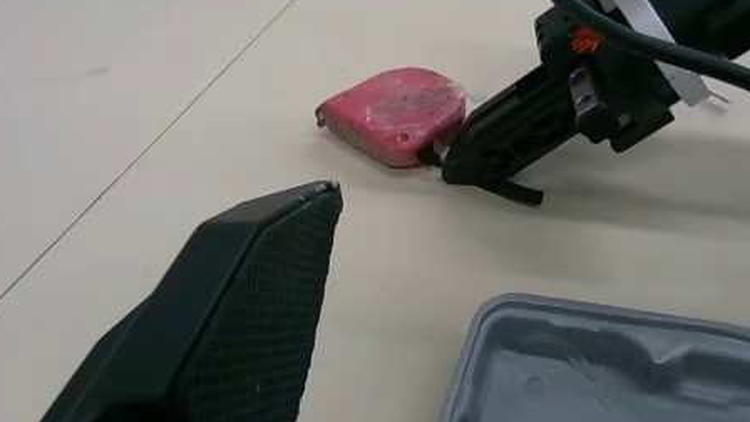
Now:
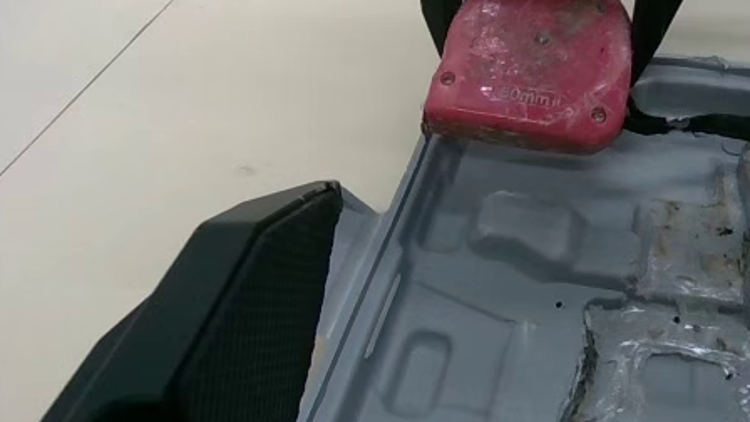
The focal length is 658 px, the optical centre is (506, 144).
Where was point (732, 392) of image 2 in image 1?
out of view
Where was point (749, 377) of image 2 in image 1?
out of view
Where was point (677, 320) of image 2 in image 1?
out of view
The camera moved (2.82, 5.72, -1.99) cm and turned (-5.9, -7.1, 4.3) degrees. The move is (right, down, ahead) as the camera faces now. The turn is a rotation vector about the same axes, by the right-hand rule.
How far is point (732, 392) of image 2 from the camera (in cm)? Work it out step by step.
Same point in image 1: out of view, so can't triangulate
Depth ≈ 16.4 cm
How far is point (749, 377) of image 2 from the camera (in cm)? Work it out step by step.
Same point in image 1: out of view, so can't triangulate
Depth ≈ 16.5 cm
